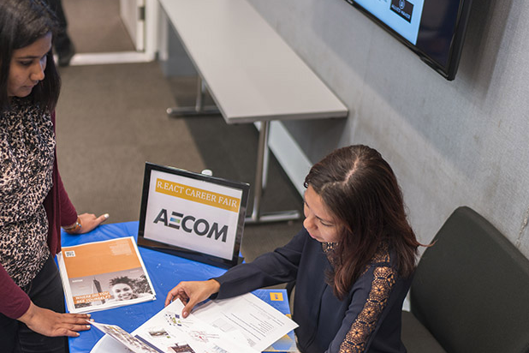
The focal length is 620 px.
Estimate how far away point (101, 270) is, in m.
1.820
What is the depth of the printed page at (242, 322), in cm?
168.5
